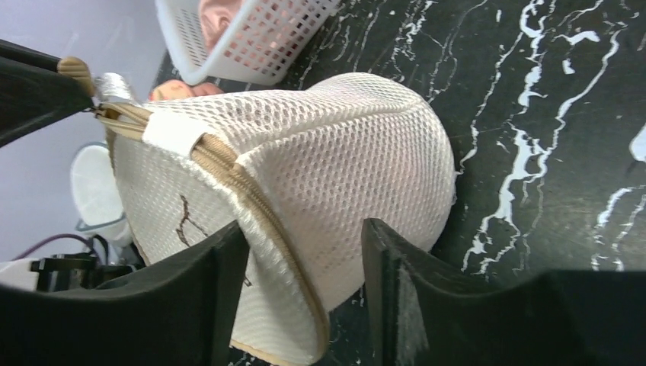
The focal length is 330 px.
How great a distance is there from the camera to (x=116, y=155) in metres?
0.18

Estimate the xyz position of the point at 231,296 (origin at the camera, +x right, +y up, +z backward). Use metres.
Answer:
(-0.033, -0.040, -0.119)

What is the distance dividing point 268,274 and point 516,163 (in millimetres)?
185

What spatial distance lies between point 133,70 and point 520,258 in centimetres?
75.6

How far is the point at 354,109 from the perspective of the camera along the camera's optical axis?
162mm

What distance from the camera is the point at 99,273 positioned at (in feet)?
1.58

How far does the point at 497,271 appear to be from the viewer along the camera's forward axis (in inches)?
8.52

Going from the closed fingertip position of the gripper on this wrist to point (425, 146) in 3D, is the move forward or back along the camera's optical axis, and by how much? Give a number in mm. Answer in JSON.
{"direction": "forward", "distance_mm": 39}

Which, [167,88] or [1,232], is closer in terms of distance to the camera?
[167,88]

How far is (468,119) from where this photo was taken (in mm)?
249

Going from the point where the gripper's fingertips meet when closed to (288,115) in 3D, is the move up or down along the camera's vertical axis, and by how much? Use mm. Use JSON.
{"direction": "up", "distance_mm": 48}

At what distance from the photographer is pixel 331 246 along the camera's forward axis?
0.507 ft

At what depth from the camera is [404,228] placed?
0.18 metres

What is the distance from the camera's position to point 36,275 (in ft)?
1.34

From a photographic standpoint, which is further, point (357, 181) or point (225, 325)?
point (357, 181)

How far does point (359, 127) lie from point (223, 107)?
0.207 feet

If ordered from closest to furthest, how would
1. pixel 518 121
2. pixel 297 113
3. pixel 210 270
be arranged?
pixel 210 270 → pixel 297 113 → pixel 518 121

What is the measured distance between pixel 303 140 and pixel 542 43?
0.20m

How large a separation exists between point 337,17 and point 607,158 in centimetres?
28.8

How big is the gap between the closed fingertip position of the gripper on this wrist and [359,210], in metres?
0.03

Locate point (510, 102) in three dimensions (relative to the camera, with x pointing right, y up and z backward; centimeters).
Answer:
(13.3, 5.9, -23.2)

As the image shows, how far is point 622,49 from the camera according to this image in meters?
0.20

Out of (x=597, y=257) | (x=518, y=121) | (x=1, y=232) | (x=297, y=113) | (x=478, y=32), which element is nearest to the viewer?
(x=297, y=113)

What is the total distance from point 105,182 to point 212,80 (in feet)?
0.91

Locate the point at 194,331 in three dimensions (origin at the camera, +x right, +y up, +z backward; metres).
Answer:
(-0.033, -0.037, -0.084)

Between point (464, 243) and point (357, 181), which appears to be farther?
point (464, 243)

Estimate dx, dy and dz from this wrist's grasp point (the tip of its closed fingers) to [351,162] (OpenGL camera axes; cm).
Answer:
(2.1, 2.9, -0.6)
